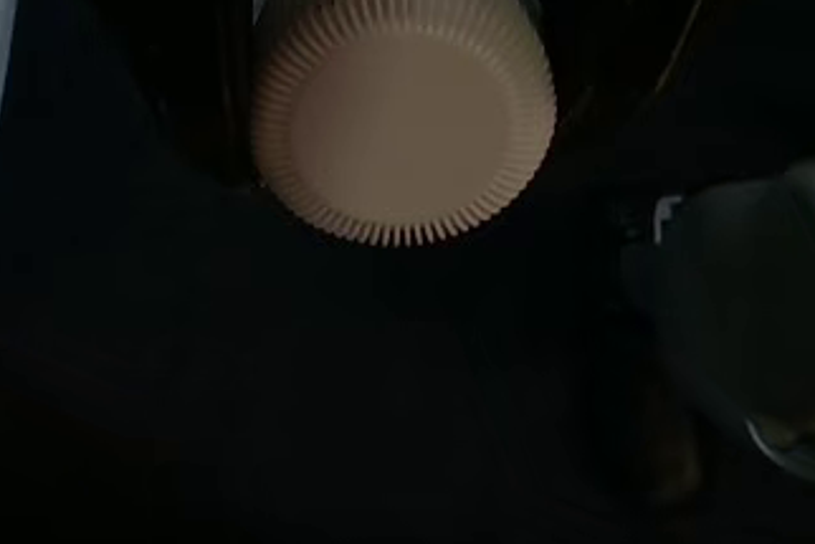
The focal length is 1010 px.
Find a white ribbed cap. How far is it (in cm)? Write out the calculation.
Pixel: (401, 97)
Endpoints: (256, 83), (550, 83)
Size in pixels = 550 - 256 = 294 px
Real size: about 2.4 cm
Distance = focal length * real size / size in pixels = 1010 * 2.4 / 294 = 8.2 cm
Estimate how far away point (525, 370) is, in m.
0.578
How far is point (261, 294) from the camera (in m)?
0.598
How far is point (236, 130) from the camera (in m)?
0.086
